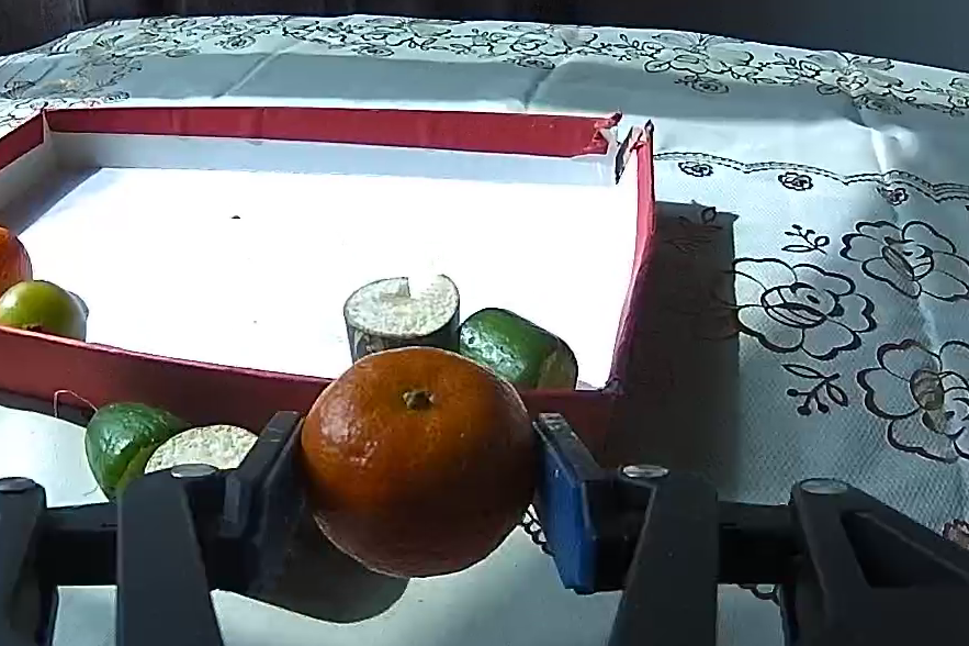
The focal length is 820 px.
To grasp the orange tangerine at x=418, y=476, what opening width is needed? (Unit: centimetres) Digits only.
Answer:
3.4
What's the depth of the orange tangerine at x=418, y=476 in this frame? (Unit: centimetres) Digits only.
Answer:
11.3
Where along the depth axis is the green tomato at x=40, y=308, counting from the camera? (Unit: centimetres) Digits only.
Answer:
25.7
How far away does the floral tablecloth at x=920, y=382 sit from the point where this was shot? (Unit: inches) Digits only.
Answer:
9.5
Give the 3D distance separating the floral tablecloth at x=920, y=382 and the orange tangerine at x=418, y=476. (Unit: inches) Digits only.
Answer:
8.4
